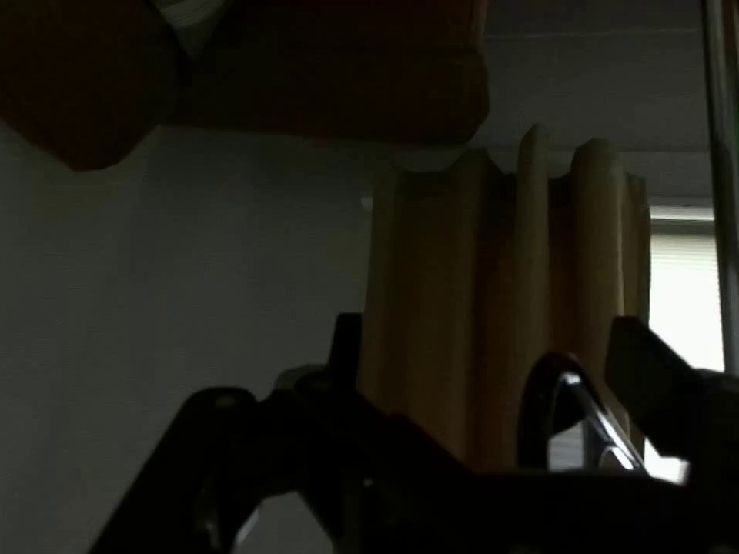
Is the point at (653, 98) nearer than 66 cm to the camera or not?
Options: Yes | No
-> No
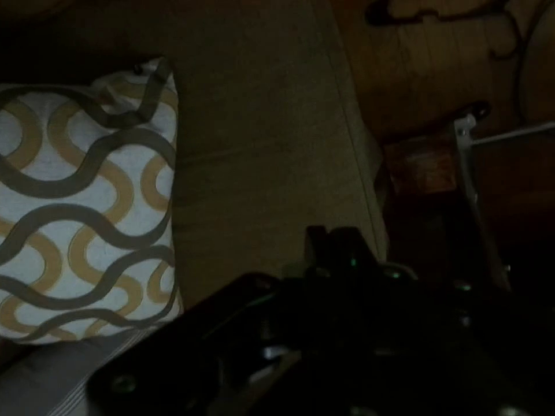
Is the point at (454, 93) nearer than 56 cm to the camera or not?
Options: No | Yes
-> No
